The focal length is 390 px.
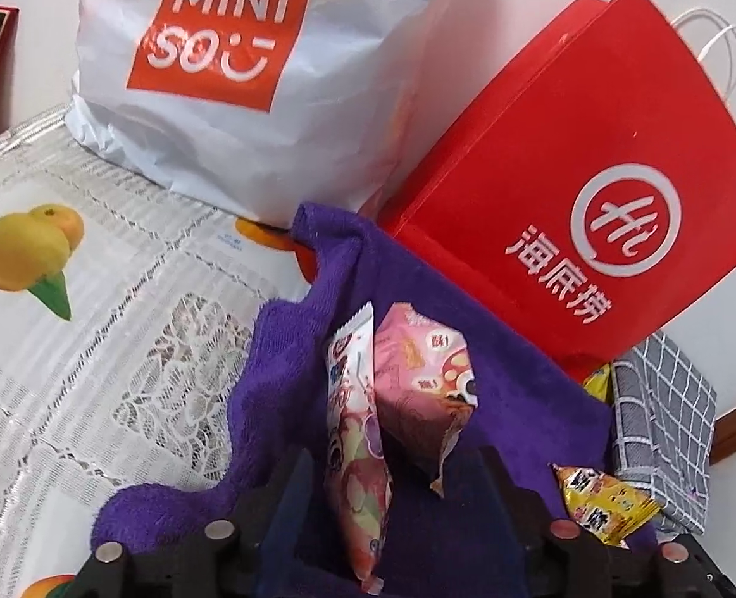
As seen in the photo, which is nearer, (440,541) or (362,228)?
(440,541)

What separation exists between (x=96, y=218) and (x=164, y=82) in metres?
0.081

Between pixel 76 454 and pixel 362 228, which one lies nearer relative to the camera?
pixel 76 454

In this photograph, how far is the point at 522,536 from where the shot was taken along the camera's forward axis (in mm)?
67

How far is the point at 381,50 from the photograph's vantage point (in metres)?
0.160

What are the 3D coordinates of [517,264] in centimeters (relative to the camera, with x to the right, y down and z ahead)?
(10.3, -2.6, 25.5)

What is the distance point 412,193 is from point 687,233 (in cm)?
20.4

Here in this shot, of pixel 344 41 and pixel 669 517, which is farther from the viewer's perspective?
pixel 669 517

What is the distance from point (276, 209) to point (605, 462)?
33.5 cm

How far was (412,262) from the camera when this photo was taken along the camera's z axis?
0.829ft

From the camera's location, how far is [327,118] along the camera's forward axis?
0.188 metres

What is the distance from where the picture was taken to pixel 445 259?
26.4 centimetres

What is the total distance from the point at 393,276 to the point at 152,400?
16.4cm

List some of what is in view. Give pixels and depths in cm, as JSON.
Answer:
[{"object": "purple towel", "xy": [297, 396], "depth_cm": 14.2}]

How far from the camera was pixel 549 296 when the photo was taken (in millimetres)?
264

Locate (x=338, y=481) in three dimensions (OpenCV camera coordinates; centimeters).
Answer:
(-1.2, 6.7, 13.2)

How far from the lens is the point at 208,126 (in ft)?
0.601

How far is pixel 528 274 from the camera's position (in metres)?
0.258
